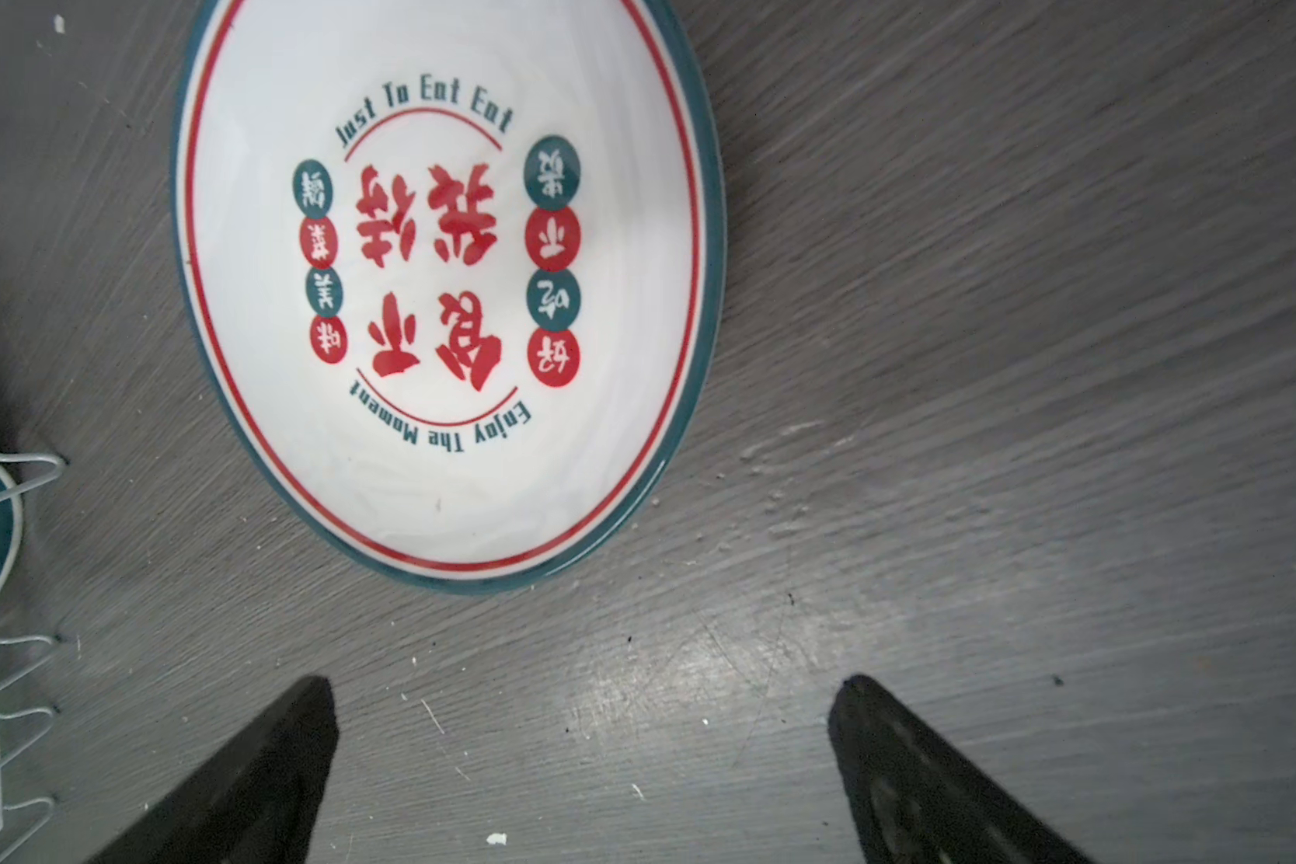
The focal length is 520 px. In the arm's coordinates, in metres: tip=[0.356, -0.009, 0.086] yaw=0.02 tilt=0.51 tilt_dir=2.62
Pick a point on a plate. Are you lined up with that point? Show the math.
Plate: at (452, 189)
Where the gripper would land: (702, 530)
Error right in the picture ≈ -0.077 m
Error up in the picture ≈ 0.096 m
Picture right, in the arm's axes = (cos(yaw), sin(yaw)) = (cos(0.02), sin(0.02)) = (1.000, 0.020)
Picture up, in the arm's axes = (-sin(yaw), cos(yaw)) = (-0.020, 1.000)
Move = error right × picture right + error up × picture up = -0.077 × (1.000, 0.020) + 0.096 × (-0.020, 1.000) = (-0.079, 0.094) m
Goal = tip + move = (0.356, -0.009) + (-0.079, 0.094) = (0.277, 0.085) m
Distance to move = √((-0.079)² + 0.094²) = 0.123 m
Lined up (within 0.02 m)? 0.123 ≥ 0.02, so no
